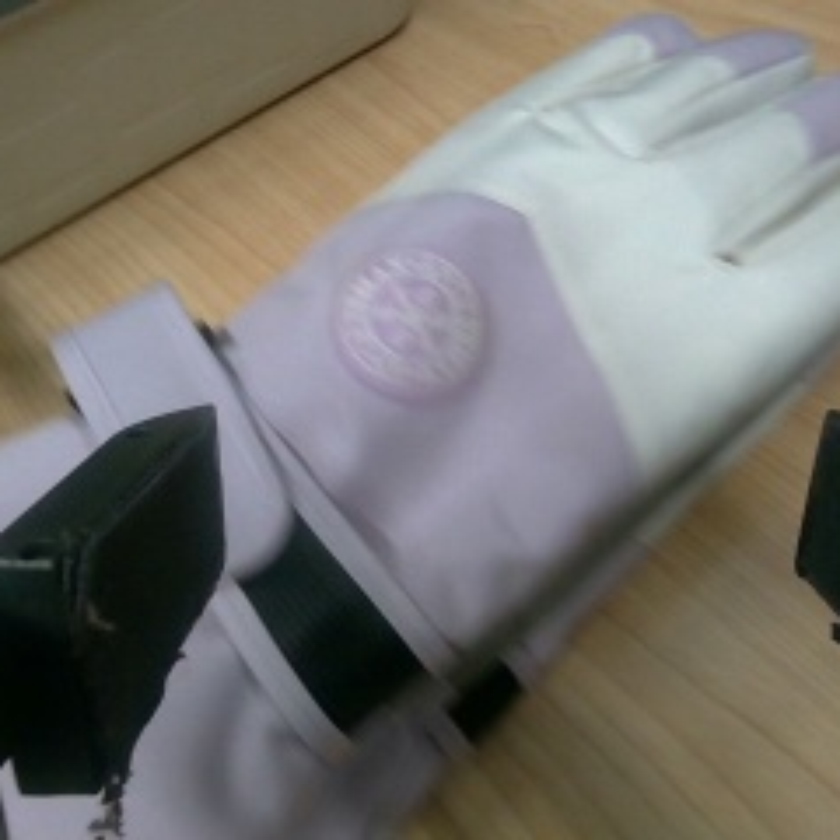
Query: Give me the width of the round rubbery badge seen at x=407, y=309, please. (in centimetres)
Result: Around 2.7 centimetres, I'd say.
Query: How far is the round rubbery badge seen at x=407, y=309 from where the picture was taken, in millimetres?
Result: I'd say 141 millimetres.
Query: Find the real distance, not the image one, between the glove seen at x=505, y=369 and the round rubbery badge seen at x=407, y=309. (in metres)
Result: Approximately 0.021 metres.
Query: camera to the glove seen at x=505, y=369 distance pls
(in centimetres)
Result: Looks like 14.0 centimetres.
